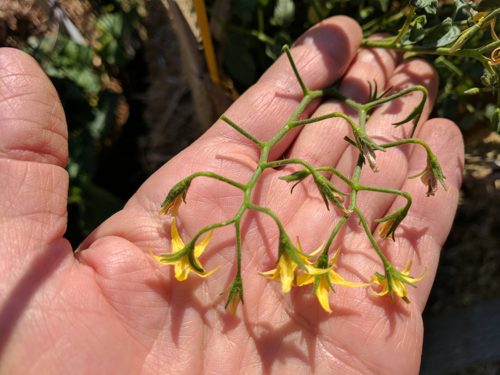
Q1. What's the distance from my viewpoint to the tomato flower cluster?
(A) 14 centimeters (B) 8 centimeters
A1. (A) 14 centimeters

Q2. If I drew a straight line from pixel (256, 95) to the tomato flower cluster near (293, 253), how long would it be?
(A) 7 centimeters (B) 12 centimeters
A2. (A) 7 centimeters

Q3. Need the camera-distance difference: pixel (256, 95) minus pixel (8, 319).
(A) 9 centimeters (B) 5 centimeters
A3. (B) 5 centimeters

